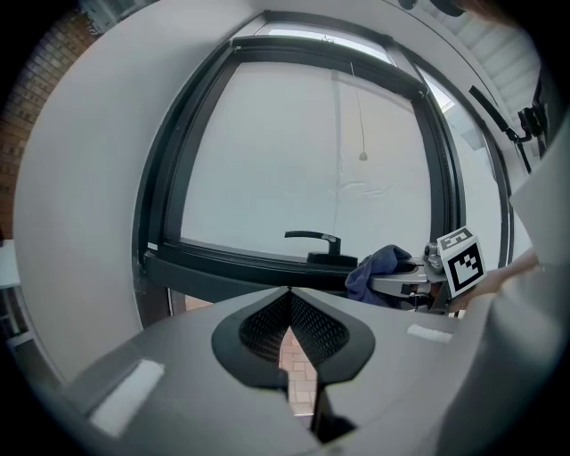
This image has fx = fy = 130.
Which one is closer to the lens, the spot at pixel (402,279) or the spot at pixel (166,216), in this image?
the spot at pixel (402,279)
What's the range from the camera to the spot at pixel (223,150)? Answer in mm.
321 millimetres
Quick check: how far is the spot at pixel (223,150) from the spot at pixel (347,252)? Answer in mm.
430 millimetres
